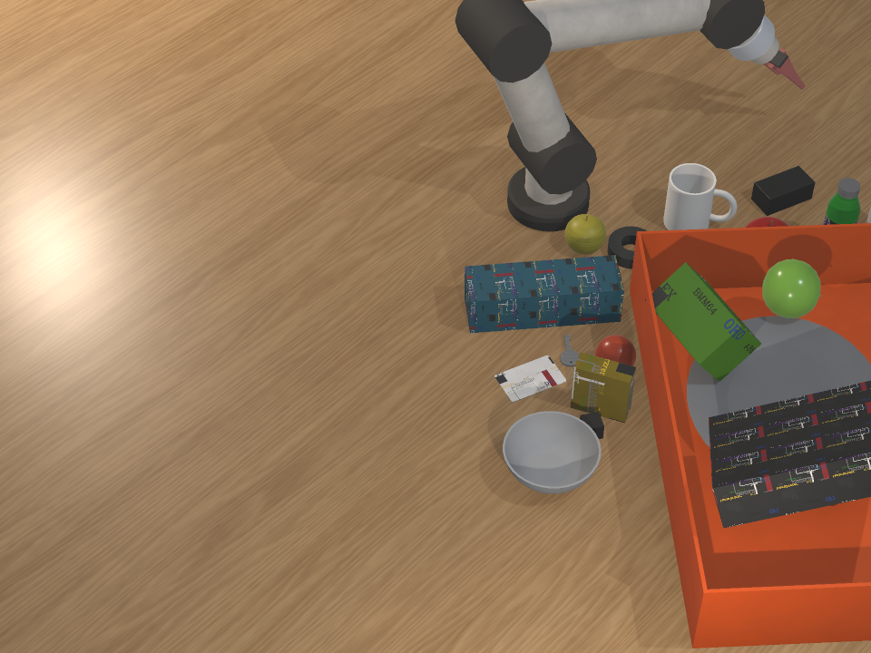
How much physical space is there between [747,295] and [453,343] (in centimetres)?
43.4

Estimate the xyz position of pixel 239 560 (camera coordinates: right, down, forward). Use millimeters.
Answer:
(-248, 295, 2197)

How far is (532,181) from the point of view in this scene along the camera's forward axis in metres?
2.57

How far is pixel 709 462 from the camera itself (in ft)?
7.54

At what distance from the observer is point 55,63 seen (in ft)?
9.38

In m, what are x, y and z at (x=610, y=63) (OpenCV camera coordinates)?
(0.288, -0.434, 2.863)

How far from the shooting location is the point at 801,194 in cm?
262.4

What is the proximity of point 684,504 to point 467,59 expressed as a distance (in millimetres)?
1023

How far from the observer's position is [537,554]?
2.20 meters

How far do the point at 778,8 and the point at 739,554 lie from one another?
3.754 feet

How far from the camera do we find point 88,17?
294.3 cm

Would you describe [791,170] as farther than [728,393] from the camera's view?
Yes

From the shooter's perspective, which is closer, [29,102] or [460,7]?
[460,7]

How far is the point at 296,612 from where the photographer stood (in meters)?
2.15

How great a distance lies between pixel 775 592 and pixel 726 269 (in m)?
0.60

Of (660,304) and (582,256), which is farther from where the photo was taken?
(582,256)

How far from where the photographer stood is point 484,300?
94.90 inches
